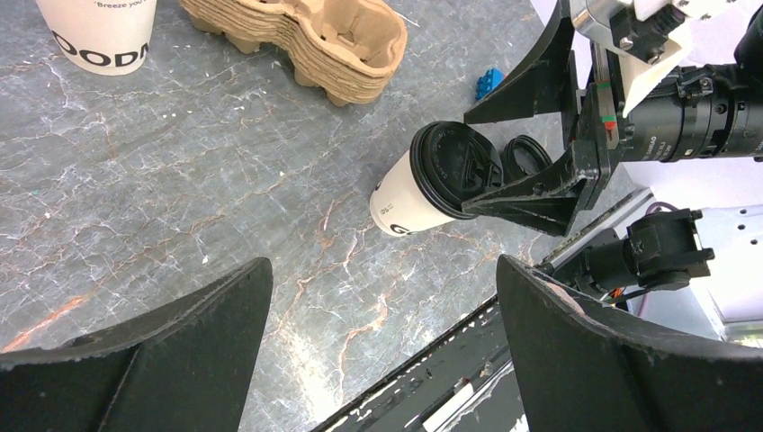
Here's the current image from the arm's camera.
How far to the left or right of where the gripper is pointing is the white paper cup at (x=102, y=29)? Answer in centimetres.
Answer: 19.6 cm left or so.
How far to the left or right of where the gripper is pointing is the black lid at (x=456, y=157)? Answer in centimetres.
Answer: 6.1 cm right or so.
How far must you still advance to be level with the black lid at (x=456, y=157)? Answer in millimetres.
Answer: Something like 165 mm.
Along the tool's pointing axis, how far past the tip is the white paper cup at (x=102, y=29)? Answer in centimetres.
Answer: I'd say 19.3 cm.
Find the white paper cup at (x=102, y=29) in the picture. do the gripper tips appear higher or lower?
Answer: The gripper tips are lower in the picture.
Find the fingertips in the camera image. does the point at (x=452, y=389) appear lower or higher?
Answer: The point at (x=452, y=389) is lower in the camera image.
